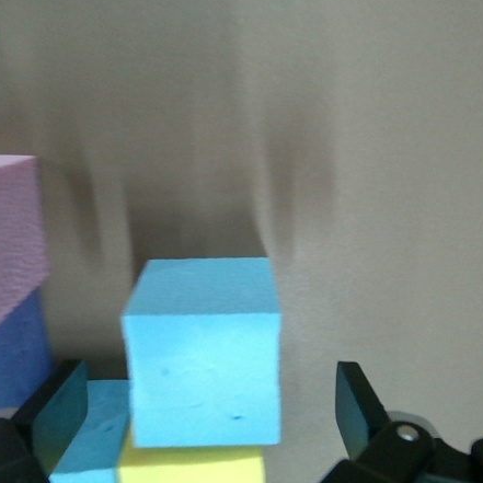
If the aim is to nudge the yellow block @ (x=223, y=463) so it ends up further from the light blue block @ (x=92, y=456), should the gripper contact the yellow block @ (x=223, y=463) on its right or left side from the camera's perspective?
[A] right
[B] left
[B]
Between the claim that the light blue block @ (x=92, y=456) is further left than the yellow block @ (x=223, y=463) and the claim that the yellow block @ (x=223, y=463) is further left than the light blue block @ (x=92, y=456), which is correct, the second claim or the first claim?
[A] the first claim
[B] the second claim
[A]
